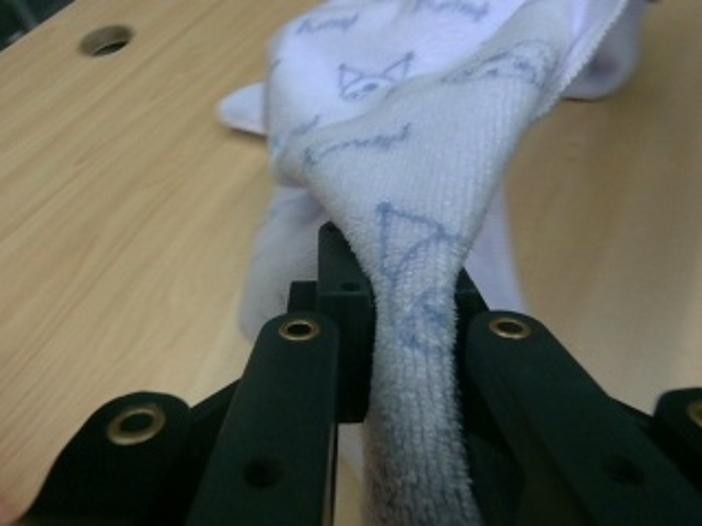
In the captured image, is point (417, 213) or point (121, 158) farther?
point (121, 158)

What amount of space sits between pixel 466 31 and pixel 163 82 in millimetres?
291

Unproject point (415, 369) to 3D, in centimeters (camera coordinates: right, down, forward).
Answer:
(1.1, 1.8, 8.3)

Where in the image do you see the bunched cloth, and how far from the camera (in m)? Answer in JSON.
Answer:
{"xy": [426, 132], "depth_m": 0.120}

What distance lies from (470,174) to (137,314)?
217 millimetres

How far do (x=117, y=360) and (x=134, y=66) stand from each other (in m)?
0.265

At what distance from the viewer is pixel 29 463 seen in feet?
0.718

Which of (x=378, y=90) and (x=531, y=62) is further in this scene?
(x=378, y=90)

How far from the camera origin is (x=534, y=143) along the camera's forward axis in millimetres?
311

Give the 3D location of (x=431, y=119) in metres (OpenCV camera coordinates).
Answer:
(0.021, -0.037, 0.124)

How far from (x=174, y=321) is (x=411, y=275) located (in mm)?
197

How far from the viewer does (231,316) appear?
0.833 feet

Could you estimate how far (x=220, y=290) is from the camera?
26.3cm

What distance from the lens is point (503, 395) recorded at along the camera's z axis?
65 mm

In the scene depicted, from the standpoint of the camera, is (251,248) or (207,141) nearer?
(251,248)

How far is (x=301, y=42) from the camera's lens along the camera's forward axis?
0.615 feet

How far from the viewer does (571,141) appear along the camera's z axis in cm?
30.9

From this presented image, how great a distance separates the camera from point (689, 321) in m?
0.235
